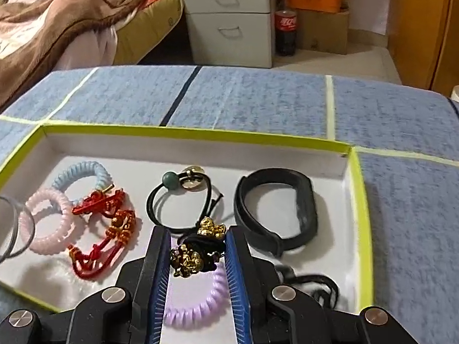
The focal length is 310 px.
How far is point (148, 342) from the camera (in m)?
0.067
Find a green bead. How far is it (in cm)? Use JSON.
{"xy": [170, 181], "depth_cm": 22.5}
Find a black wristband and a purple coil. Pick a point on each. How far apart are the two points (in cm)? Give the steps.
Black wristband: at (261, 239), depth ≈ 17.4 cm
Purple coil: at (178, 317), depth ≈ 15.4 cm
Difference in the image plane ≈ 6.4 cm
Depth difference = 17.4 - 15.4 = 2.0 cm
Distance = sqrt(difference in the image plane^2 + depth difference^2) = sqrt(6.4^2 + 2.0^2) = 6.7 cm
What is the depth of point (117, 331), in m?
0.069
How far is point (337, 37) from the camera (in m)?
1.325
